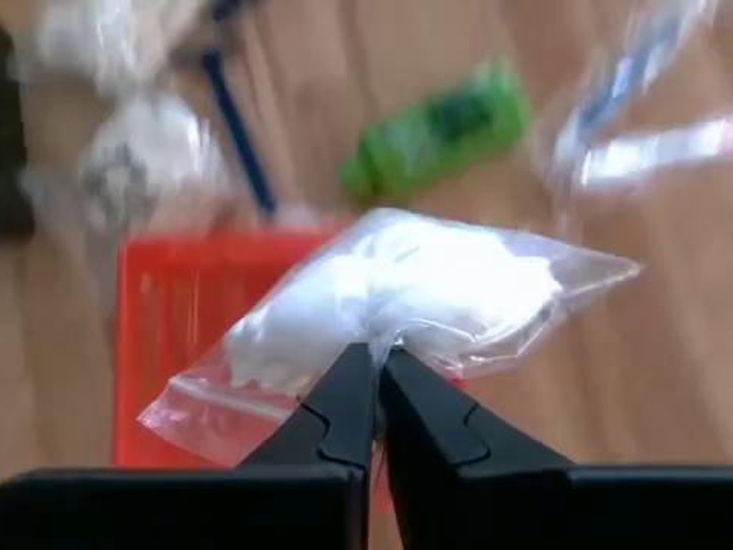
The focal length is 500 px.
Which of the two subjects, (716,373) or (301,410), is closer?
(301,410)

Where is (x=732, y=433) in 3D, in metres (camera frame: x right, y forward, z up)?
(0.167, 0.237, -0.072)

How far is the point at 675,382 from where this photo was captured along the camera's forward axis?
241 mm

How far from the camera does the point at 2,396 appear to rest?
0.868ft

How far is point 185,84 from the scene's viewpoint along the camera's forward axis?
27.0cm

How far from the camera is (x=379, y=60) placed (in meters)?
0.267

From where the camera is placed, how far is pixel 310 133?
0.266 metres

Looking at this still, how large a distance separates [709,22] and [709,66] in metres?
0.023

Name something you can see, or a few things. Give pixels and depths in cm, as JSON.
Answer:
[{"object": "orange basket", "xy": [162, 329], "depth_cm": 22.4}]

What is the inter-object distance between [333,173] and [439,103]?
0.207 ft

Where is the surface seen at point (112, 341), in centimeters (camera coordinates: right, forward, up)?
(-14.0, 26.1, -3.6)

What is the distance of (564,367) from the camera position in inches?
9.65

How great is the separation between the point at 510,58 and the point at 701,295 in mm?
148

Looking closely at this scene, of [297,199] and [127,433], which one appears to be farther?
[297,199]

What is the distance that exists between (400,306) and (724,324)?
0.213 meters

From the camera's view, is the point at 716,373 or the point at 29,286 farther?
the point at 29,286

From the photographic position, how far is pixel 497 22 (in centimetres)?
26.4

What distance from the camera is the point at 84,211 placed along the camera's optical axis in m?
0.255
